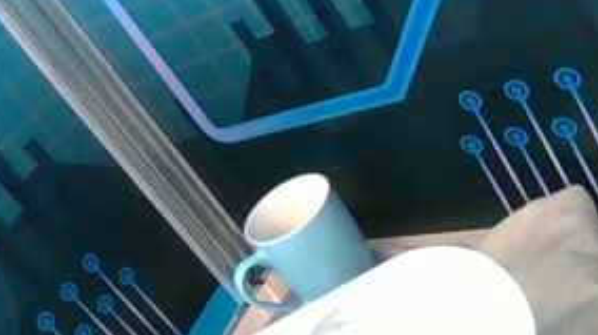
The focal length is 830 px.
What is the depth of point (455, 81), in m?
0.610
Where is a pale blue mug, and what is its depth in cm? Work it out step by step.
Position in the image: (304, 234)
Edge pixels: (235, 276), (348, 214)
Span in the image = √((348 - 235)² + (276 - 214)²) = 129 px
True span ≈ 10.5 cm
Distance = focal length × true span / span in the image = 830 × 10.5 / 129 = 67.6 cm
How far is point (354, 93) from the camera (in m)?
0.670
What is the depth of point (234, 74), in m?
0.729
